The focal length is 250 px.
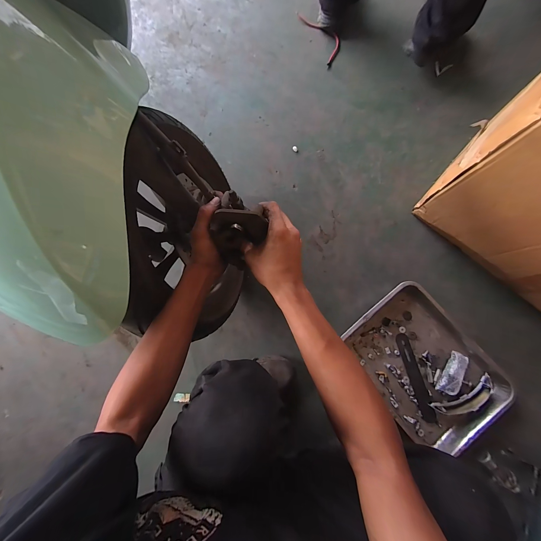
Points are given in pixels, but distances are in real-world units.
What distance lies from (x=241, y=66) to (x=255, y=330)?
2.855ft

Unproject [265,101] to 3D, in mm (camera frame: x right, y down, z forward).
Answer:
(-17, -557, 807)

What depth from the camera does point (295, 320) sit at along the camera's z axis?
33.7cm

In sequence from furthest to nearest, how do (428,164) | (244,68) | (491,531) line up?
(244,68) > (428,164) > (491,531)

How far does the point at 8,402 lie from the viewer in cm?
68.2

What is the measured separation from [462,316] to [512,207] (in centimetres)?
32.0

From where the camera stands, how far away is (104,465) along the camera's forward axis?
24.8cm

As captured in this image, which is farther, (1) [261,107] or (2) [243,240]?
(1) [261,107]

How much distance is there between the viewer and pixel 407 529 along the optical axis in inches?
9.24

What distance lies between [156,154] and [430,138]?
801mm

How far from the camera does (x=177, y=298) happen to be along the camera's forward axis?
37.0 cm

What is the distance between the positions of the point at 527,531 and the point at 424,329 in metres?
0.517

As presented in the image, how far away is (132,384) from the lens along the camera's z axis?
1.083 feet

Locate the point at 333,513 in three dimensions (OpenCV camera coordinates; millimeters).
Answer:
(89, 344, 347)

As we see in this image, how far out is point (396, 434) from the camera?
0.303m

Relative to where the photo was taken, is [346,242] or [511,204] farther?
[346,242]

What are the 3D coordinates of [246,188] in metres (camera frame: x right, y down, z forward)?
(-0.075, -0.252, 0.750)

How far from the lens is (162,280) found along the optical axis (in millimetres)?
454

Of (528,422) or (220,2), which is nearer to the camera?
(528,422)

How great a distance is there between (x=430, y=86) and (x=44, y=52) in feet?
3.259

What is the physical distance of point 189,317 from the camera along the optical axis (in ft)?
1.239

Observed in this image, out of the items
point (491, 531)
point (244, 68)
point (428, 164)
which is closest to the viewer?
point (491, 531)

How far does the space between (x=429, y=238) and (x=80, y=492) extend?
86.2 cm
